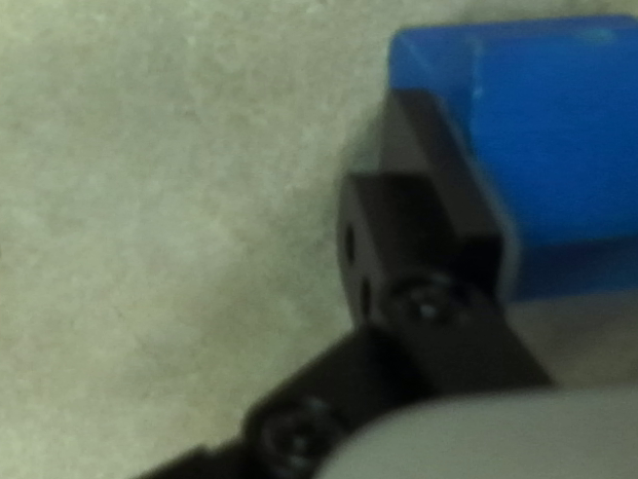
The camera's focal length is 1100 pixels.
Query: Which one is closer to the lens, the spot at pixel (413,311) or the blue block at (612,131), in this image?
Result: spot at pixel (413,311)
Query: Which one is closer to the lens, the grey table at (87,131) or the spot at pixel (331,335), in this image?
Result: grey table at (87,131)
Query: Which one is closer to the lens, the spot at pixel (423,472) or the spot at pixel (274,184), in this image?
Result: spot at pixel (423,472)
